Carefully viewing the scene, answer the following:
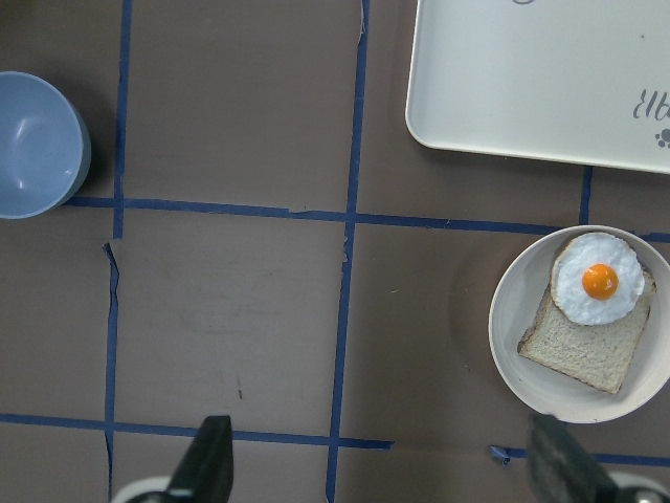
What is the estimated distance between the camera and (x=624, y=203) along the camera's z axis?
50.0cm

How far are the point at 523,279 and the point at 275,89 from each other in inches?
12.63

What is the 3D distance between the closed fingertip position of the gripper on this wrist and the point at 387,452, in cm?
39.3

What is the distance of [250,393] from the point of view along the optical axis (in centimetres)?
51.6

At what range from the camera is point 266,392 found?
0.516 metres

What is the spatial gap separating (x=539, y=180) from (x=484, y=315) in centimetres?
15.1

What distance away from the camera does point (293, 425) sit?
518mm

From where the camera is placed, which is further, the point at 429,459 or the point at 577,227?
the point at 429,459

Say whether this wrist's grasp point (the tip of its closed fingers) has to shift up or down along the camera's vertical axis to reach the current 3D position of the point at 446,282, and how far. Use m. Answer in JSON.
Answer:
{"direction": "up", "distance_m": 0.025}

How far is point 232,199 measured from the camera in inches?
19.80

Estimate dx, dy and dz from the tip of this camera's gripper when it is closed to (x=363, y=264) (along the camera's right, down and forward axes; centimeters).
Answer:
(1.3, -4.4, 34.6)

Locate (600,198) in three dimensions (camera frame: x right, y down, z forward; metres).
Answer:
(0.270, -0.054, 0.500)

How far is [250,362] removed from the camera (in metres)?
0.514

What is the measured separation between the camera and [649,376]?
1.615ft

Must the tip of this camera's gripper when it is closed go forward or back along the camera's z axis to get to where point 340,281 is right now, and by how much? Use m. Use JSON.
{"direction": "forward", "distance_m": 0.347}

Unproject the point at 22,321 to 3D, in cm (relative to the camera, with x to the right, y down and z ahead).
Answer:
(-33.7, 7.5, 51.3)

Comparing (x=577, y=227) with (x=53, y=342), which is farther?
(x=53, y=342)

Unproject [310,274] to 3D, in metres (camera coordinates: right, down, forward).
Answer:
(-0.031, 0.024, 0.507)

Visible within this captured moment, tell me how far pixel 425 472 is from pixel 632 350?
9.77 inches

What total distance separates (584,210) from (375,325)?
248 mm

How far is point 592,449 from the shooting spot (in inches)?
20.32

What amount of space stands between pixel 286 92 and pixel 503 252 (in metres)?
0.277

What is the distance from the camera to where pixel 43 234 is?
507 mm

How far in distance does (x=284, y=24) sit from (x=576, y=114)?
31.1cm
